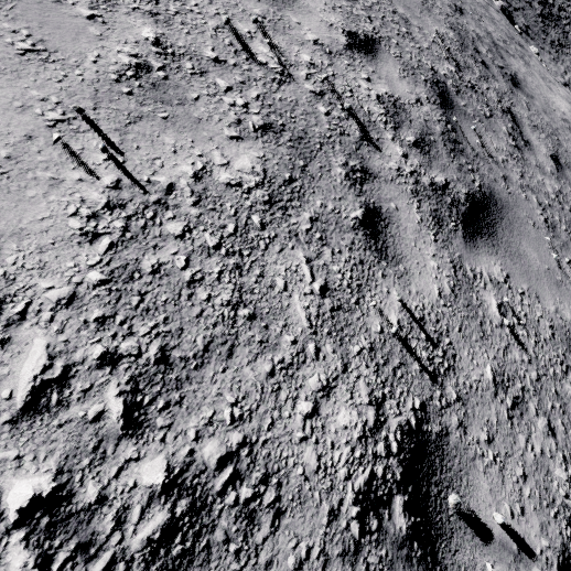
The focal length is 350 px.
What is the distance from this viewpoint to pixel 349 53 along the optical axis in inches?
124

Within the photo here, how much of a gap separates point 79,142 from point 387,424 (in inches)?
65.9

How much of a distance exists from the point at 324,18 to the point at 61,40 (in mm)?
2489

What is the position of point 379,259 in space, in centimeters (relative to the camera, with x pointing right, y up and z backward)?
(53, 14, -199)

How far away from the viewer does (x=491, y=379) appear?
200 cm

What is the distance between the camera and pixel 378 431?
1444 millimetres

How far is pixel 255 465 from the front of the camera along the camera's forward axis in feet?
3.71

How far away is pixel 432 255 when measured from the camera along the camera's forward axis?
7.56 feet

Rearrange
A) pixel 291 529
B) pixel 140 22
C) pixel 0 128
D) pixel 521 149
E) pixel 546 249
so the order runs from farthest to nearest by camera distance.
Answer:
pixel 521 149, pixel 546 249, pixel 140 22, pixel 0 128, pixel 291 529

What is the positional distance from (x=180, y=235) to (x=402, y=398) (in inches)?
47.5

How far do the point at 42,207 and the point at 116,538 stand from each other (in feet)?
3.37

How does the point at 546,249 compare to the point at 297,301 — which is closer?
the point at 297,301

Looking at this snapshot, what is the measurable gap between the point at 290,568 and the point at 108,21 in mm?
2447

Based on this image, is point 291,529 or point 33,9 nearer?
point 291,529

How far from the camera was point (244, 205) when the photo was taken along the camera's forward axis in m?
1.65

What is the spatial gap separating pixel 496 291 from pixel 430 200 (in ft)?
2.64

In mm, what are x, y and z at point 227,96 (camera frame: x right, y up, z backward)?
(-320, 1033, -1977)

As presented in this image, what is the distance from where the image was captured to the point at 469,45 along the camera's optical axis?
610 cm

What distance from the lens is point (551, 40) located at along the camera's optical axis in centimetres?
3819

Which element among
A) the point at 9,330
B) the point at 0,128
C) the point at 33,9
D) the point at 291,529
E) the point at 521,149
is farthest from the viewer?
the point at 521,149

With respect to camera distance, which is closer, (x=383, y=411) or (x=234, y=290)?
(x=234, y=290)

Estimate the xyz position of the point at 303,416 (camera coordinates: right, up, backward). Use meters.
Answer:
(0.07, -0.49, -1.30)

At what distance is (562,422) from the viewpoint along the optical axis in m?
2.18
